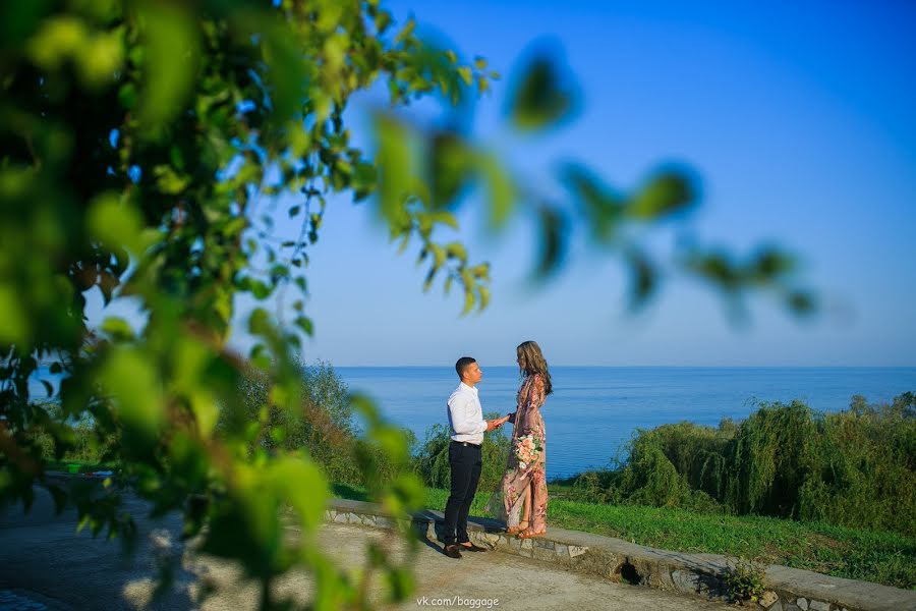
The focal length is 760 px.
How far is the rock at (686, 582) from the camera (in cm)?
569.5
